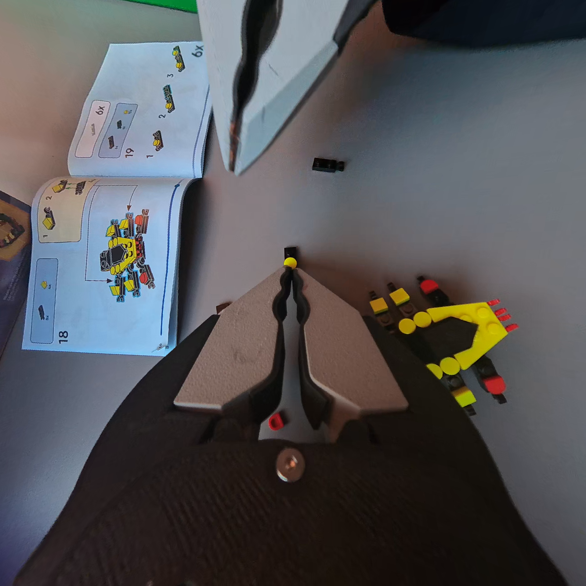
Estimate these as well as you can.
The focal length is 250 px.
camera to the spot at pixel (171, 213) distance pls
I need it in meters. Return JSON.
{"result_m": 0.152}
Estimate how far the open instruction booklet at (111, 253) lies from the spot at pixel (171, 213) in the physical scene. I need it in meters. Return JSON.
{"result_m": 0.046}
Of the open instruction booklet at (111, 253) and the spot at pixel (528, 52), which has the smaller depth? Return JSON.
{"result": "open instruction booklet at (111, 253)"}
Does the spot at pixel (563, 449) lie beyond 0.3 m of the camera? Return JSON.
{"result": false}
